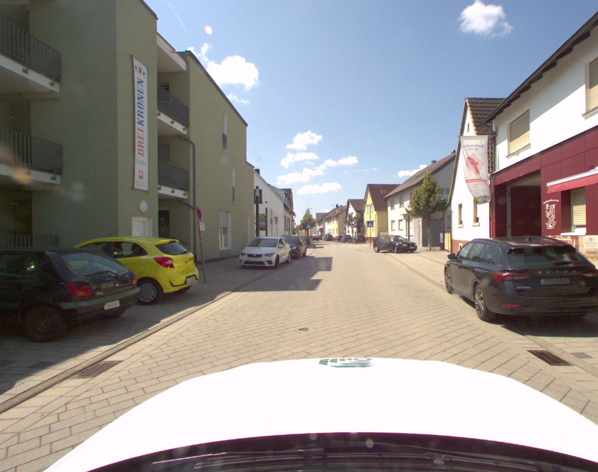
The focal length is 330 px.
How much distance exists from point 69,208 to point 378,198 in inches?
1807

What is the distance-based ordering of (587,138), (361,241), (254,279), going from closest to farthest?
(587,138), (254,279), (361,241)

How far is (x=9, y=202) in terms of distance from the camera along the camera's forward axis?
13.0 metres

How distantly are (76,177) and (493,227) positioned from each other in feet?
52.7

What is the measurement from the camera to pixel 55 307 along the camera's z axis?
17.6 feet

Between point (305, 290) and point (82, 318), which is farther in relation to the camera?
point (305, 290)

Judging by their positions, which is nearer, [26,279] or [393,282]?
[26,279]

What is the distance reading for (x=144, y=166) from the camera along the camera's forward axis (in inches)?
515

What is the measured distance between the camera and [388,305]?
22.4ft

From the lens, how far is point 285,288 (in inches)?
381

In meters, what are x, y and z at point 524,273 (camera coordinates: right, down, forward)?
(3.53, 0.58, 4.69)

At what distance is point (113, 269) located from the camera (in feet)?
20.0

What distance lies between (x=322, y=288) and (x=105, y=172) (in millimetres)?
8358

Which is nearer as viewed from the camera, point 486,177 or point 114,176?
point 114,176

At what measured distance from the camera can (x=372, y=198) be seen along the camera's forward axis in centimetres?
5248

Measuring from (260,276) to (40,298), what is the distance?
24.9 ft

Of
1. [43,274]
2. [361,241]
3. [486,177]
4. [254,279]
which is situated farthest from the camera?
[361,241]

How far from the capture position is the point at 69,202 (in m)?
12.2

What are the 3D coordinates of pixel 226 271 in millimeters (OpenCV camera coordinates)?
(-2919, 1475, 14150)

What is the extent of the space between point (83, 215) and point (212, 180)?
762 centimetres

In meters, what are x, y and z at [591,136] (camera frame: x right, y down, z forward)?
(7.22, -2.43, 7.19)

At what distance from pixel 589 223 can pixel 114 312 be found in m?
10.8

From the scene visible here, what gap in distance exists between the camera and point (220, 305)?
7673 mm
